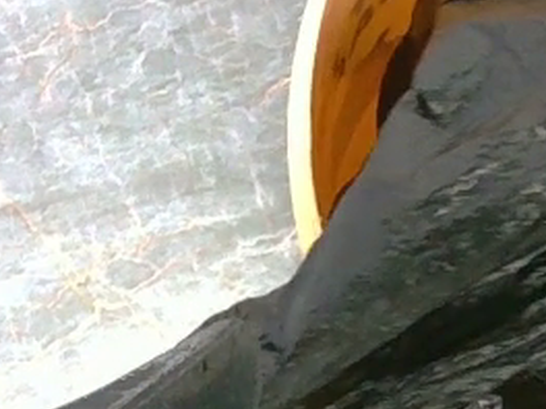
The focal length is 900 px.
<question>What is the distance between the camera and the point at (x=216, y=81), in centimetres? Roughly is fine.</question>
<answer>46 cm, roughly.</answer>
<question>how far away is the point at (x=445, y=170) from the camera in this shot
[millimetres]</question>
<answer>155 mm or so.</answer>
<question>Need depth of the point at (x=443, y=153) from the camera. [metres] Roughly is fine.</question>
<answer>0.16 m.</answer>
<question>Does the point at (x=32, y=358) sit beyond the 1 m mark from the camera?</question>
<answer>no</answer>
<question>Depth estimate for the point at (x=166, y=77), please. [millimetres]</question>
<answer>Somewhere near 462 mm.</answer>
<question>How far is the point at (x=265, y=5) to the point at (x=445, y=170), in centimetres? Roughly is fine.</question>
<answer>Approximately 33 cm.</answer>
